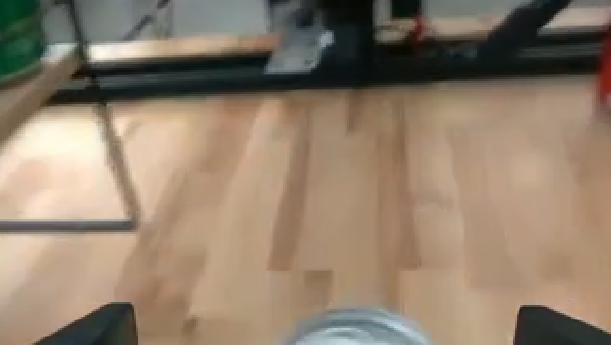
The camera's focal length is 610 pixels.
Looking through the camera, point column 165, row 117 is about 62.3 centimeters away.
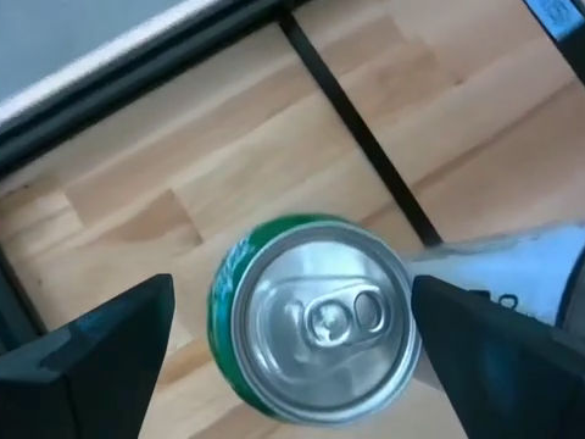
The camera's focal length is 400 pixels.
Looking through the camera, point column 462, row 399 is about 8.9 centimeters away.
